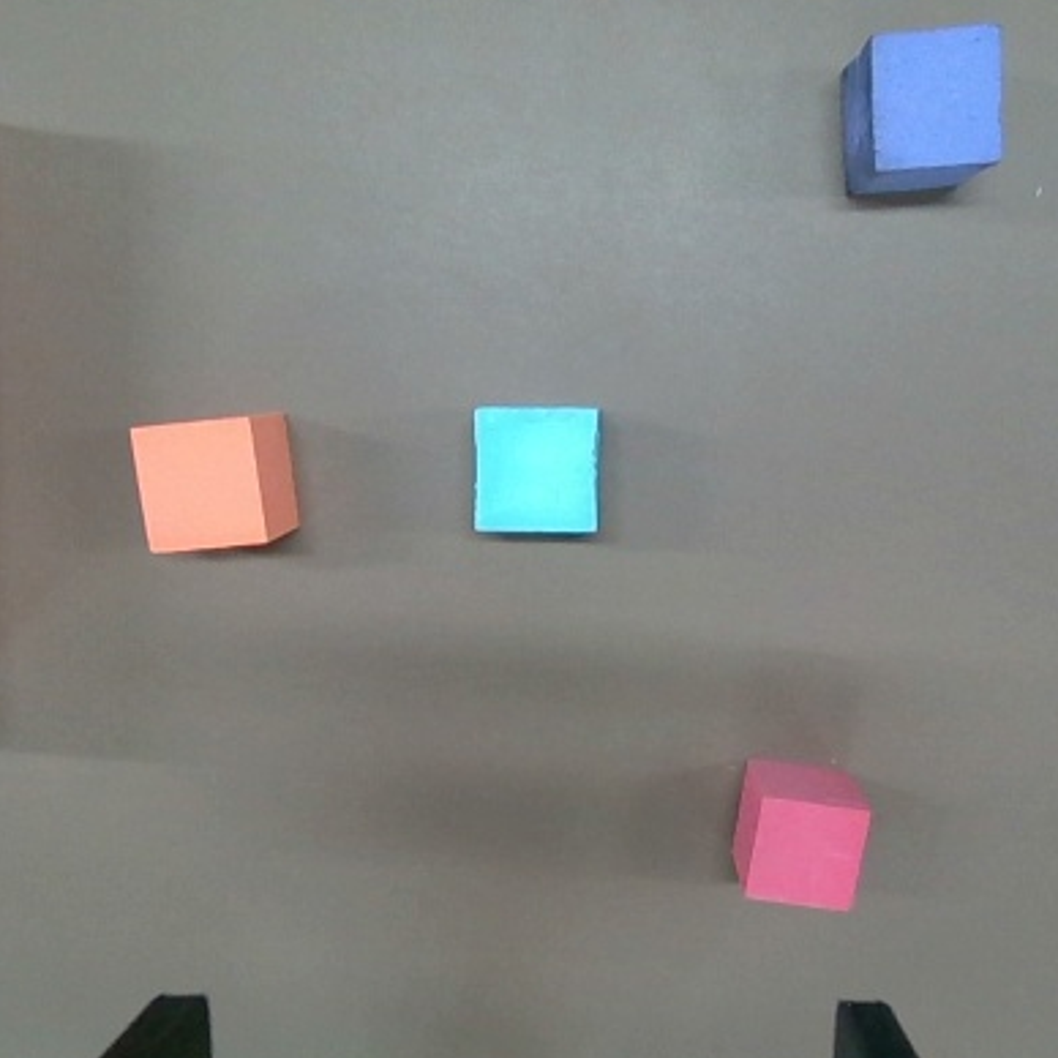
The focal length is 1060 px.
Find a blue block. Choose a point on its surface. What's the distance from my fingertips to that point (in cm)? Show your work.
Where the fingertips would meet: pixel (528, 1025), depth ≈ 16.4 cm
Blue block: pixel (923, 94), depth ≈ 47.8 cm
Ahead = object depth - fingertip depth = 47.8 - 16.4 = 31.4 cm
Right of the fingertips ≈ 16.0 cm
Down from the fingertips ≈ -30.4 cm
Distance = √(ahead² + right² + down²) = √(31.4² + 16.0² + (-30.4)²) = 46.5 cm
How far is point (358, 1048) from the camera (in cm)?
65.4
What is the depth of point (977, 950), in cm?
63.7
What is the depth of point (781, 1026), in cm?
64.9
